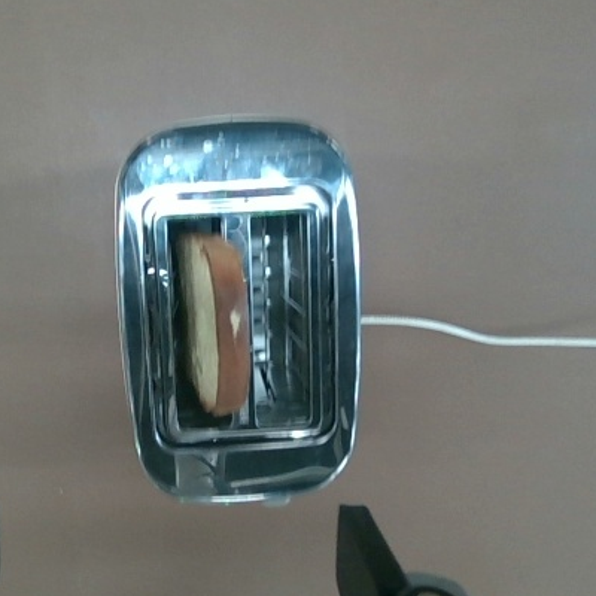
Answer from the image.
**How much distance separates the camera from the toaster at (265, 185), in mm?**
355 millimeters

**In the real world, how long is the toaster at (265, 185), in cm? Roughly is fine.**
25 centimeters

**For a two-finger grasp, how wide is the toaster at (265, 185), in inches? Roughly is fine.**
6 inches

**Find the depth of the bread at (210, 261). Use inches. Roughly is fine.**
13 inches

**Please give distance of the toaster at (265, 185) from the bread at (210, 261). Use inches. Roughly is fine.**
3 inches

